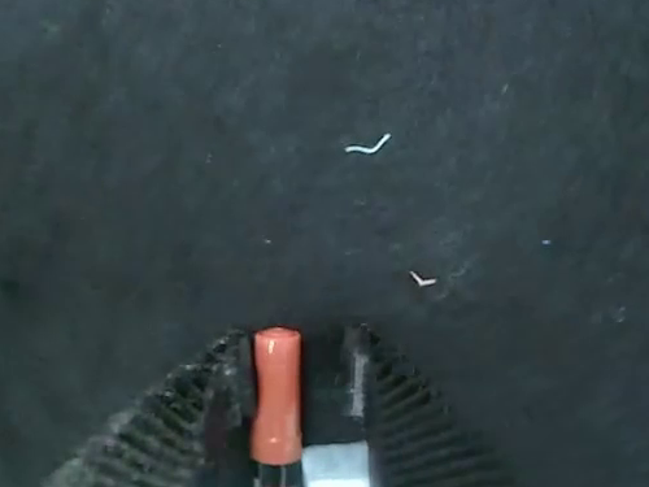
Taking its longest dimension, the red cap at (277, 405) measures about 2.7 cm.
